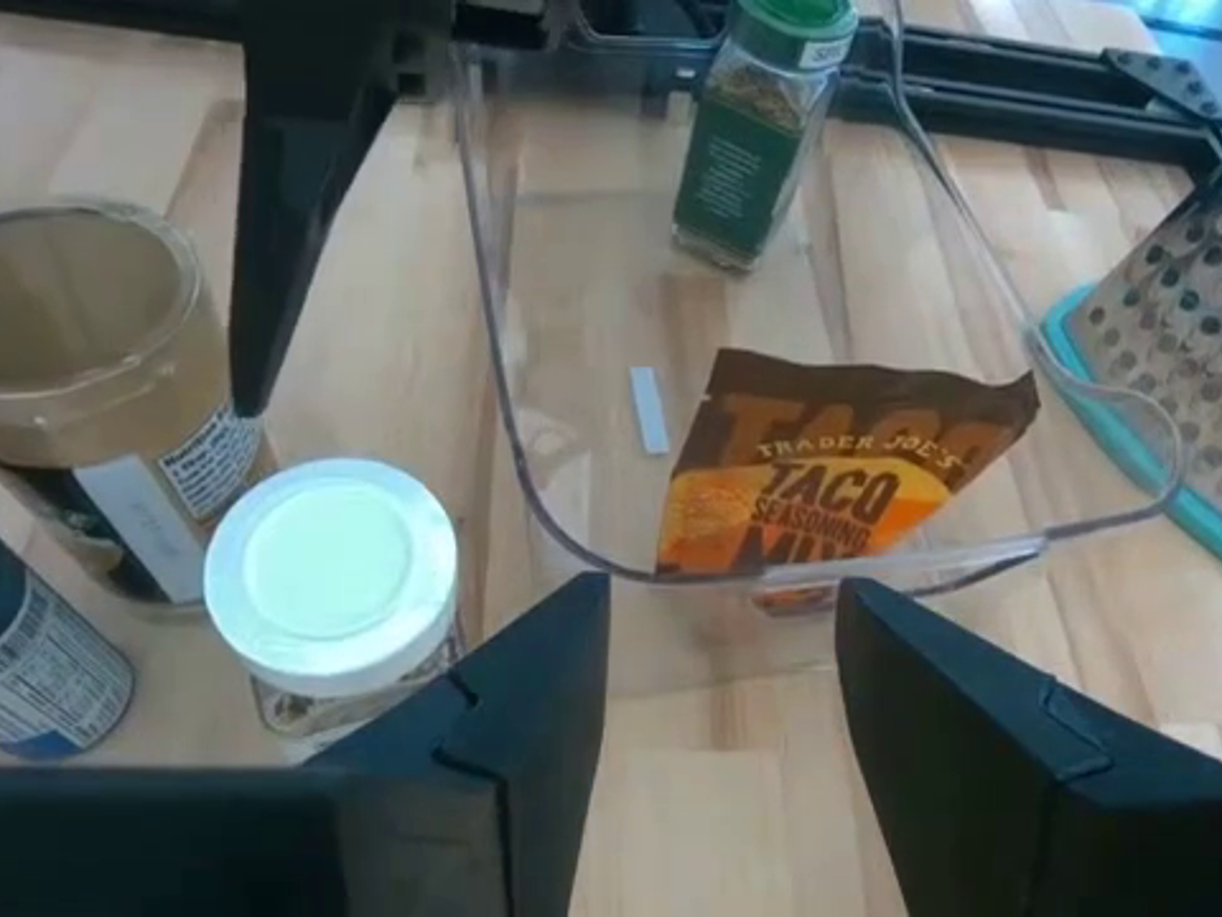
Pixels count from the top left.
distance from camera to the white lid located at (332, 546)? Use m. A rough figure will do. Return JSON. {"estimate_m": 0.15}
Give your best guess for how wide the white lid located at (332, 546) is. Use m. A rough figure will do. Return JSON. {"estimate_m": 0.04}
